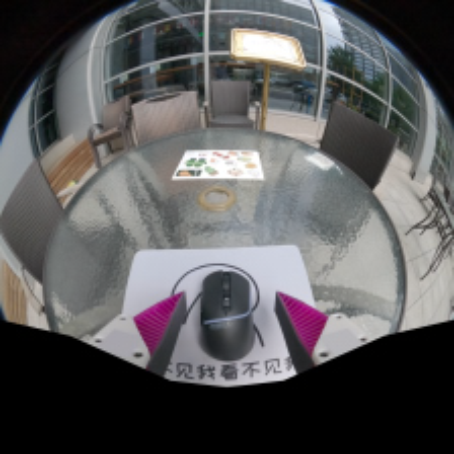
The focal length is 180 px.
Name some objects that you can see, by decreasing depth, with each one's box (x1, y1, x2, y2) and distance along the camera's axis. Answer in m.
- wicker chair: [87, 95, 132, 168]; 2.038 m
- wicker chair: [205, 81, 259, 130]; 1.924 m
- wicker chair: [132, 91, 201, 146]; 1.029 m
- white printed sheet: [172, 150, 263, 180]; 0.436 m
- white mouse pad: [124, 245, 314, 387]; 0.238 m
- black computer mouse: [201, 272, 255, 361]; 0.155 m

